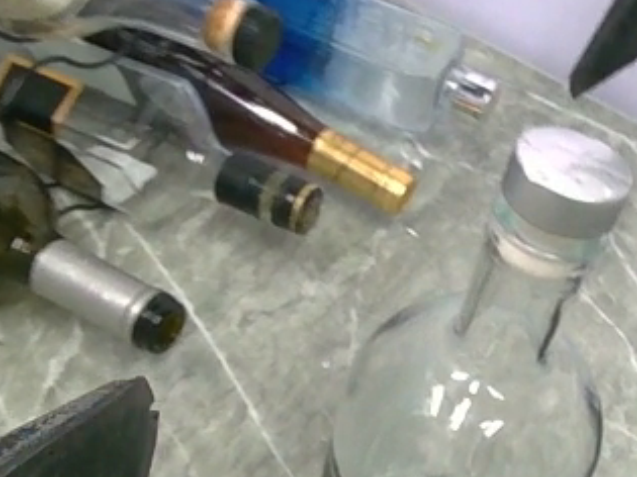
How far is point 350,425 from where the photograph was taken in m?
0.290

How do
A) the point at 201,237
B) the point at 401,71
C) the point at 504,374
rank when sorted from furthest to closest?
the point at 401,71, the point at 201,237, the point at 504,374

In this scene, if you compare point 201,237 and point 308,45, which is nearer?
point 201,237

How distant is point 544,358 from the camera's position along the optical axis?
26.3cm

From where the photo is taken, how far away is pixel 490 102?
1.912ft

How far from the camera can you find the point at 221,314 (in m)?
0.492

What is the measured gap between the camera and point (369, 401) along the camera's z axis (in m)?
0.284

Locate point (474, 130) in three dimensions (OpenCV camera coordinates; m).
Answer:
(0.120, -0.082, 0.664)

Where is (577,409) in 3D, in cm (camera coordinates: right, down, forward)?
(8.4, 5.5, 27.2)

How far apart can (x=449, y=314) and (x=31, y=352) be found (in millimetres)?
261

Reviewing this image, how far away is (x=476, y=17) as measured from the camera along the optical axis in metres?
0.824

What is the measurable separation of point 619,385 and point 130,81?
1.061 feet

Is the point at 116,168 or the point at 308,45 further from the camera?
the point at 308,45

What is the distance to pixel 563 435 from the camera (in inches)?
10.55

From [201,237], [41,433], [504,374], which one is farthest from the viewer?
[201,237]

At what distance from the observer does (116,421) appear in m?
0.136

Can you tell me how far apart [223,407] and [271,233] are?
0.446 ft

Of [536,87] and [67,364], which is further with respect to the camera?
[536,87]

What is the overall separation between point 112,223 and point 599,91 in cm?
45.9

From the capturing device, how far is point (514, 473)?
263 millimetres

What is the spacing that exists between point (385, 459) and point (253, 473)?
15.6 cm

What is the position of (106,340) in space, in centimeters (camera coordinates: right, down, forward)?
(-10.8, 5.4, 46.8)

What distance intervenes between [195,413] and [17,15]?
20.9 cm
